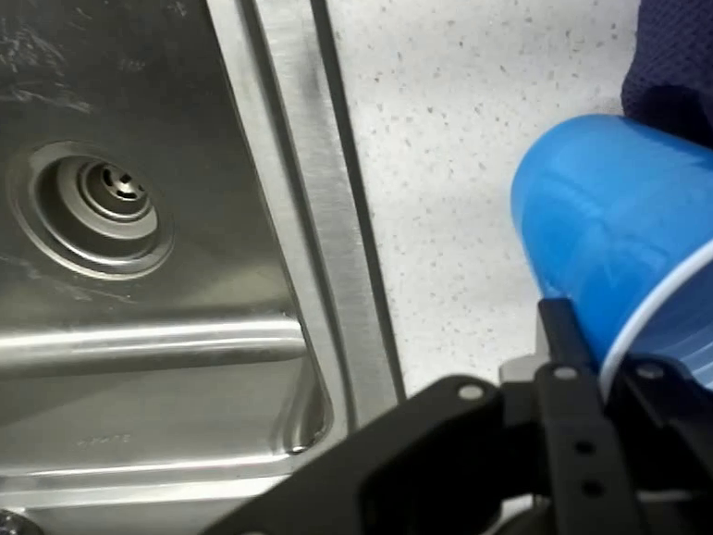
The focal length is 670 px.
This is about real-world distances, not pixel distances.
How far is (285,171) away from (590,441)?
0.260 m

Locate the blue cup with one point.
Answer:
[636, 214]

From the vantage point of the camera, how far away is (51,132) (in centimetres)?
49.2

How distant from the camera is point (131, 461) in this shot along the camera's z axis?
497 mm

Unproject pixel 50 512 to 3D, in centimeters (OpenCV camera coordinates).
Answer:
(-21.9, 17.8, 52.3)

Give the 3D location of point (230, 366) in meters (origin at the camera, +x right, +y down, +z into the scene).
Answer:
(-0.098, 0.078, 0.552)

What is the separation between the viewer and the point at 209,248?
531 millimetres

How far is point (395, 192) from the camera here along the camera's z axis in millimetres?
334

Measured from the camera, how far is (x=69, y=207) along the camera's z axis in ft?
1.831

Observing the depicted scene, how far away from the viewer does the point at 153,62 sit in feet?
1.470

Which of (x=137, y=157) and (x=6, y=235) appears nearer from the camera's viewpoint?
(x=137, y=157)

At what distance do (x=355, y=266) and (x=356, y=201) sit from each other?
37 millimetres

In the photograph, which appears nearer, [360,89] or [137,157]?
[360,89]

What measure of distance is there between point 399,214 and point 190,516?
304mm

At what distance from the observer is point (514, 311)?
0.368 m

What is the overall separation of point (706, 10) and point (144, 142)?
370 millimetres

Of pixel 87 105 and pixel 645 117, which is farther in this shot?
pixel 87 105

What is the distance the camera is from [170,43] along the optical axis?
1.438 feet
